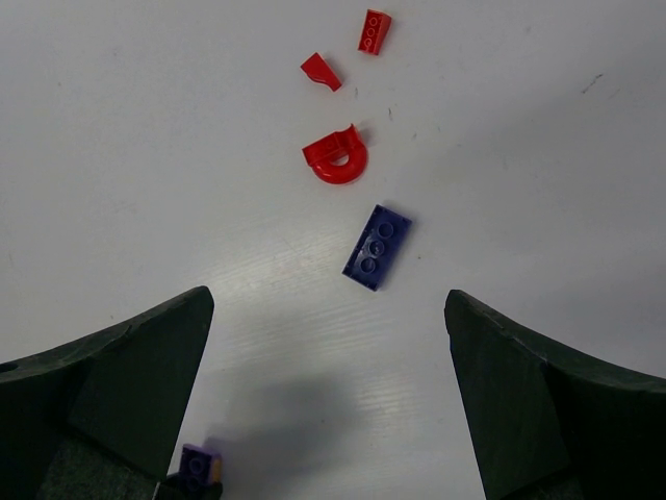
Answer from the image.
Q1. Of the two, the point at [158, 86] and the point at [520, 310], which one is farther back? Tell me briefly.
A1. I think the point at [158, 86].

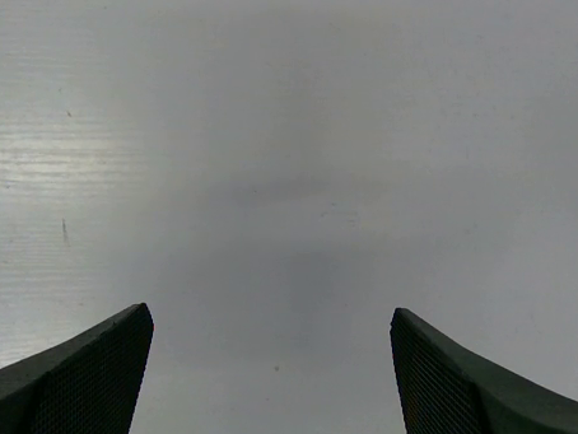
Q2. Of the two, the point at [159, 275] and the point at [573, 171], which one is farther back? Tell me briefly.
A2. I think the point at [573, 171].

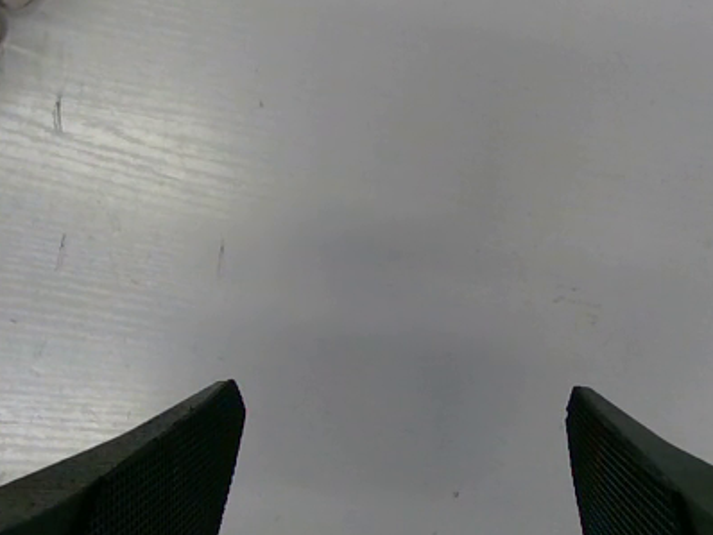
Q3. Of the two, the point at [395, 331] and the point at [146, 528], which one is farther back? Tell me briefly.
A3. I think the point at [395, 331].

